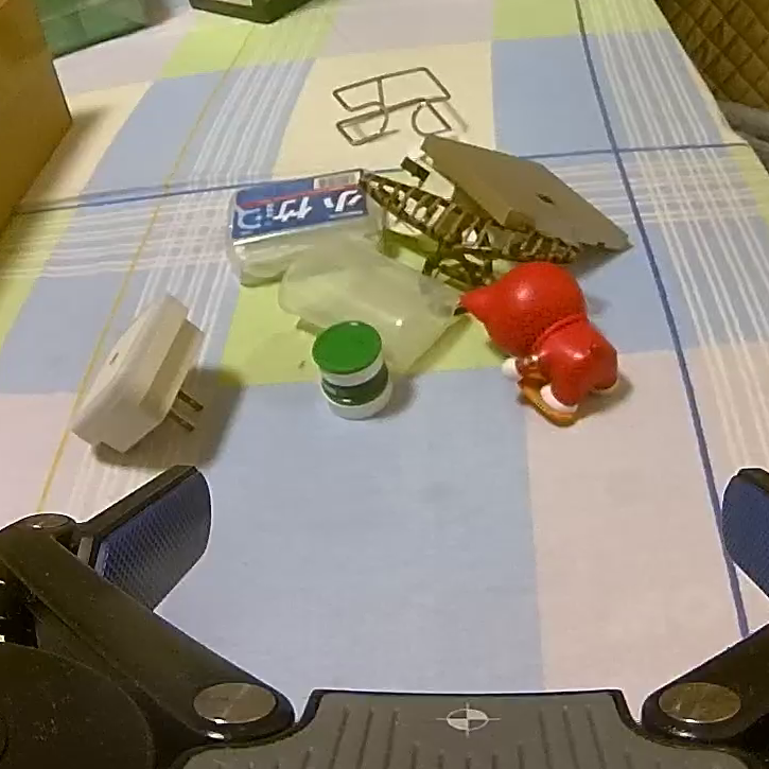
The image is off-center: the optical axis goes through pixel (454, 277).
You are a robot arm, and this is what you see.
Roughly where is the red toy relative to the camera, in cm? Use x right, y down, z forward for the axes and give x, y, z.

(2.8, 1.2, 34.4)

